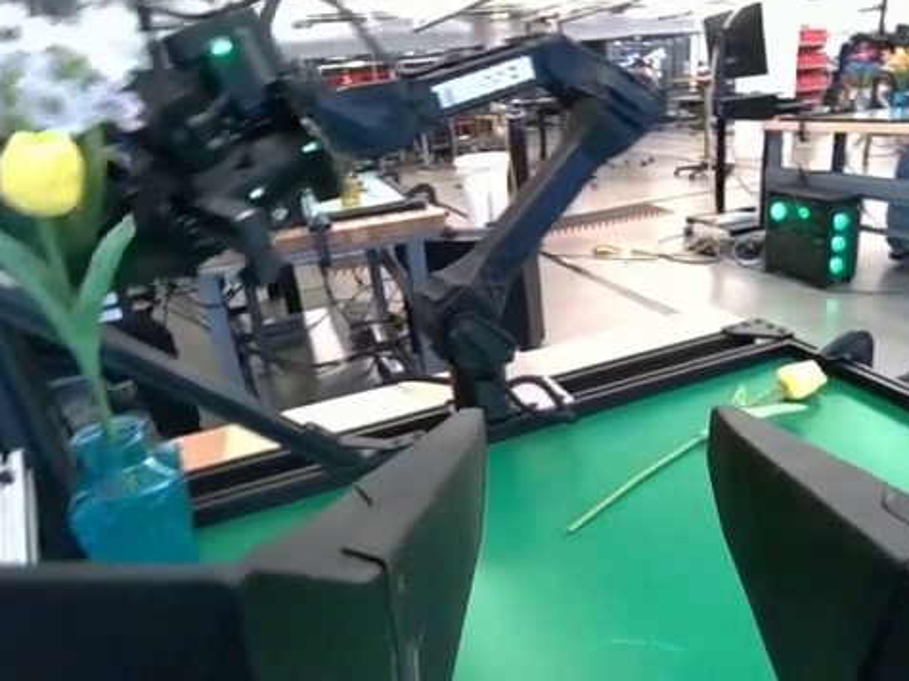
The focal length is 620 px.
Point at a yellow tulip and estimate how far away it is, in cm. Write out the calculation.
Pixel: (41, 163)
Endpoints: (40, 132), (40, 217)
Apparent size = 217 - 132 = 85 px
Actual size ≈ 4.6 cm
Depth = focal length * actual size / apparent size = 620 * 4.6 / 85 = 33.6 cm
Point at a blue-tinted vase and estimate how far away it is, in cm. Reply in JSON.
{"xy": [129, 509], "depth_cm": 41.5}
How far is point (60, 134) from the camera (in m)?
0.337
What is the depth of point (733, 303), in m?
3.150
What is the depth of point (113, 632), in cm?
3.5
